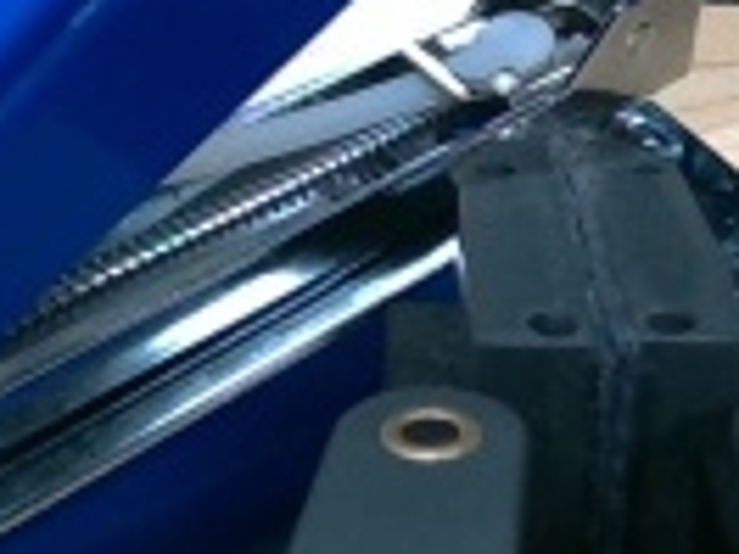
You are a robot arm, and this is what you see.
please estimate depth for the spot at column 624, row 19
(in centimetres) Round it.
Approximately 10 centimetres.

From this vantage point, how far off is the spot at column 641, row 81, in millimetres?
Around 109 millimetres.

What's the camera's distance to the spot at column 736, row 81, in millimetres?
163 millimetres.

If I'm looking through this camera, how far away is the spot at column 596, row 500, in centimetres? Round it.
I'd estimate 8 centimetres.

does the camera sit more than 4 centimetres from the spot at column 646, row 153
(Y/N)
Y

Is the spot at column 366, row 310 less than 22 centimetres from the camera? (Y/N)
Y

